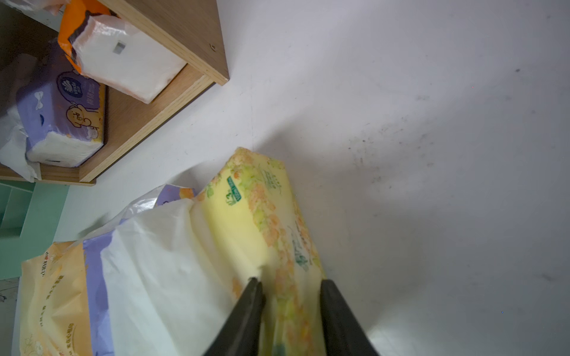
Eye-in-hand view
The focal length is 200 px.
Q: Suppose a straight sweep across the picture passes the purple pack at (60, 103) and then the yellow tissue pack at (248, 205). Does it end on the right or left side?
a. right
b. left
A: a.
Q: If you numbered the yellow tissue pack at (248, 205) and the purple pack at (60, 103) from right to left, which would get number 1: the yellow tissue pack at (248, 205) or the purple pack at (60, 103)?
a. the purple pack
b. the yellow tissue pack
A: b.
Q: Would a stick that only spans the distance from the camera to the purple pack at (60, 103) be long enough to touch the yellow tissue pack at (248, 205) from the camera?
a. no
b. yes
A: b.
